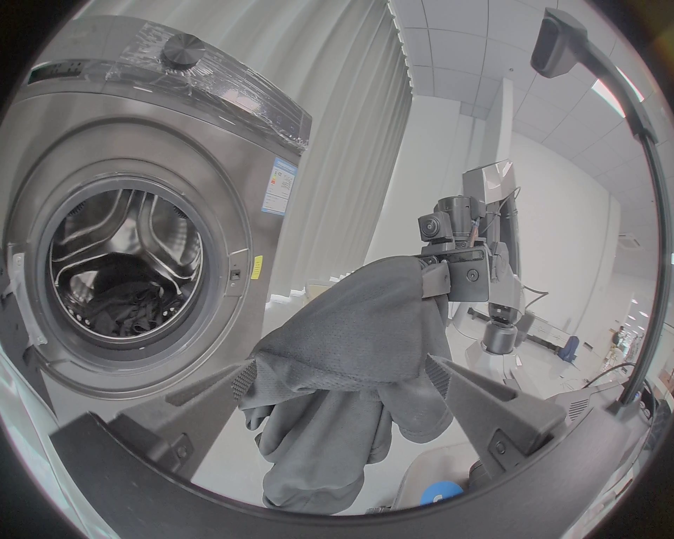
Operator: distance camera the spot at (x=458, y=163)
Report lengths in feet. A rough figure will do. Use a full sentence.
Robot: From the viewpoint of this photo, the spot at (x=458, y=163) is 6 ft away.
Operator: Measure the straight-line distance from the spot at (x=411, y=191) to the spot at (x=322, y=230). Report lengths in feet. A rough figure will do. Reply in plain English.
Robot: Straight-line distance, the spot at (x=411, y=191) to the spot at (x=322, y=230): 5 ft.
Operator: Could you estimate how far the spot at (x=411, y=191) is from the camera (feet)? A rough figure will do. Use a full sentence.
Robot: Looking through the camera, the spot at (x=411, y=191) is about 7 ft away.
